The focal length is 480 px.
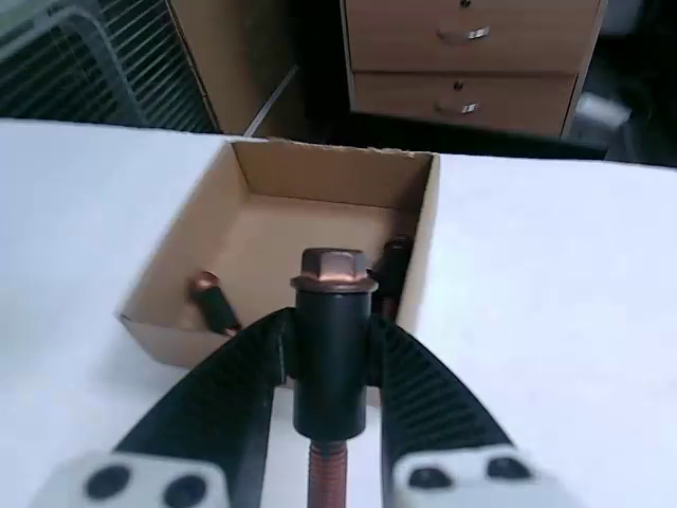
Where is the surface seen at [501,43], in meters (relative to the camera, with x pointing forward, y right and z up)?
(1.005, 0.322, 0.441)

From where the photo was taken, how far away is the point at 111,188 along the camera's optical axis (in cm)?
43.8

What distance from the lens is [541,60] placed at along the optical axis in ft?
3.33

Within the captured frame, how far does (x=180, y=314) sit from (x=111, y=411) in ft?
0.22

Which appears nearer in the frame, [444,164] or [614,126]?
[444,164]

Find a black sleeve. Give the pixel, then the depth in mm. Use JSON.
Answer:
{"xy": [330, 366], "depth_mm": 126}

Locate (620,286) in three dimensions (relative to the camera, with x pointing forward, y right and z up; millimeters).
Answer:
(294, 167, -20)

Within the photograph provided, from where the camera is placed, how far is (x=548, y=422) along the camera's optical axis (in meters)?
0.25

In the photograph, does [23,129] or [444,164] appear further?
[23,129]

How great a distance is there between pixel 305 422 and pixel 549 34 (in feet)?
3.46

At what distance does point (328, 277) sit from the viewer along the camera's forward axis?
12.6 centimetres

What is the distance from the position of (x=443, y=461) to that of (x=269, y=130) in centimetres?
137.6

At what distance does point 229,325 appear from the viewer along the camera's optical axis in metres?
0.29

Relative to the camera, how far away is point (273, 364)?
4.43 inches

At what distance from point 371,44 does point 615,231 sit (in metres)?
0.89

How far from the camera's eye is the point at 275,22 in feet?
4.63

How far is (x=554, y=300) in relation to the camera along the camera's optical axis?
294 millimetres

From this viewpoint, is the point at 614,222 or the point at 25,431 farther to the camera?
the point at 614,222
